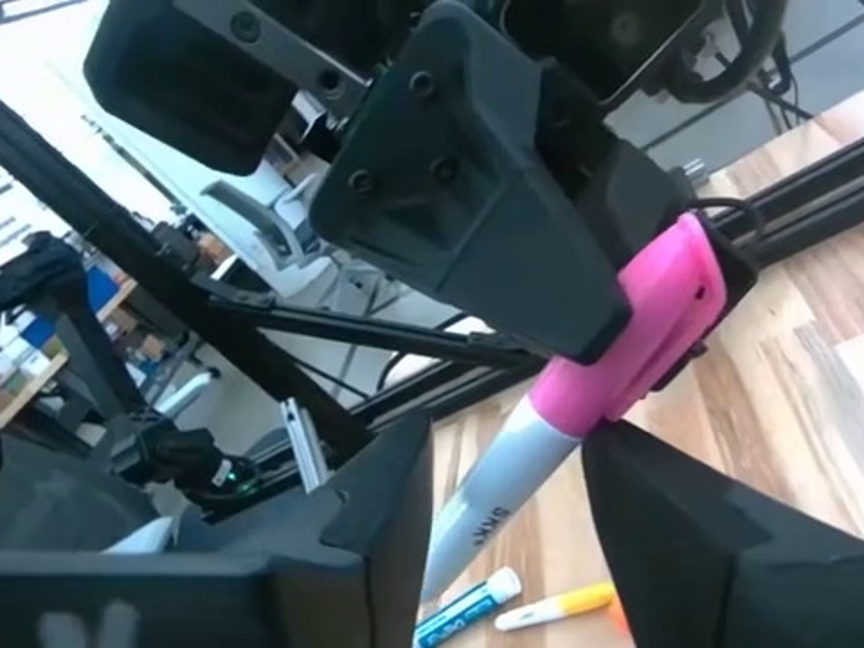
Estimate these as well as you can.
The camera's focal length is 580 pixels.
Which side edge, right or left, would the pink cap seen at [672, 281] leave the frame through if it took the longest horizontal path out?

left

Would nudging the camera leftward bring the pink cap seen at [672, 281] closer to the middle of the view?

no

